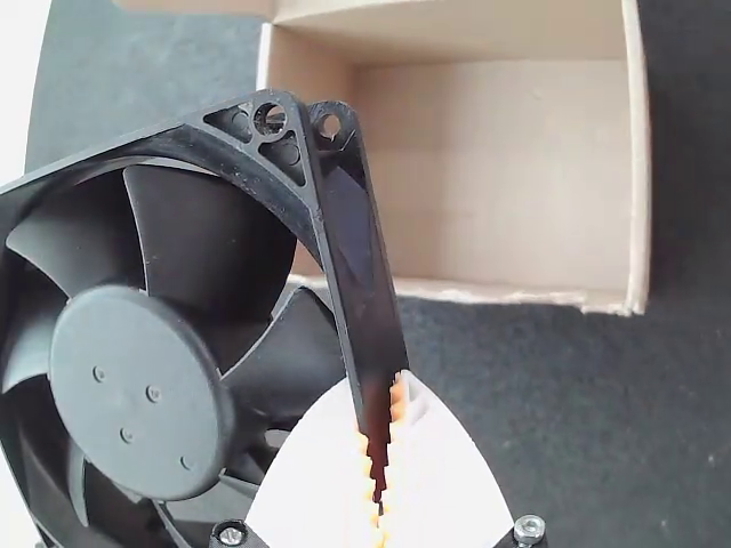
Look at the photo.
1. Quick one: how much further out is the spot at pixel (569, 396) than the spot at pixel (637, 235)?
99 mm
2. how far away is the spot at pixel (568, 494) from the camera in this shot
308 mm
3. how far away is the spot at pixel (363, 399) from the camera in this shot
133 mm
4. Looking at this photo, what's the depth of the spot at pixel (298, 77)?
302 mm
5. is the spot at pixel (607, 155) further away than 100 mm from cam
yes
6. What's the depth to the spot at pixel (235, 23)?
410 mm
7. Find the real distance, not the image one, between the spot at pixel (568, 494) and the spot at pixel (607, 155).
180 mm
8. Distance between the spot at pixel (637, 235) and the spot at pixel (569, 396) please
124 mm
